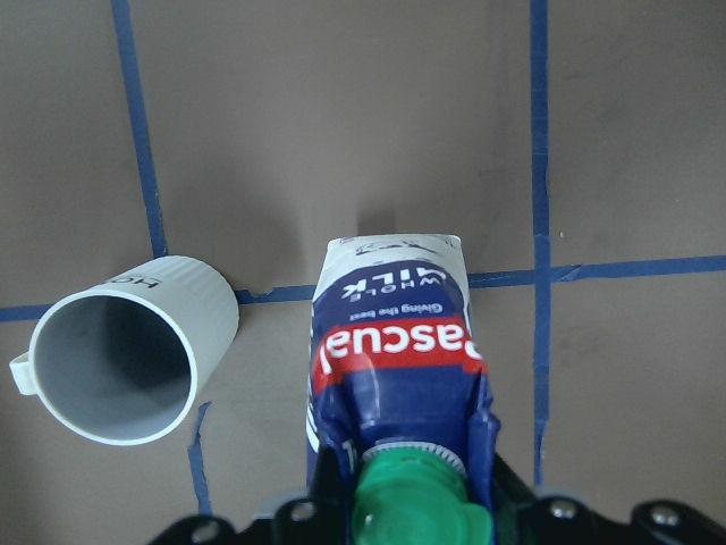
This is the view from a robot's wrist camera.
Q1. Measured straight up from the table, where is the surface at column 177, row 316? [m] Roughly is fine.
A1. approximately 0.09 metres

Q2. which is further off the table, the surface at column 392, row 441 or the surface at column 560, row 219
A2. the surface at column 392, row 441

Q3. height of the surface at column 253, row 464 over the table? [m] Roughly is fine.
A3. approximately 0.00 metres

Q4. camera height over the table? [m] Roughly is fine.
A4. approximately 0.33 metres

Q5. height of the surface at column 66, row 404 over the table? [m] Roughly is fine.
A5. approximately 0.09 metres

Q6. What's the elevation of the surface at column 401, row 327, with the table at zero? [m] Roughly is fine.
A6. approximately 0.19 metres

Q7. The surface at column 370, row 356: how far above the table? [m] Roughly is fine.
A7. approximately 0.20 metres

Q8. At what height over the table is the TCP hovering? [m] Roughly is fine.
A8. approximately 0.19 metres

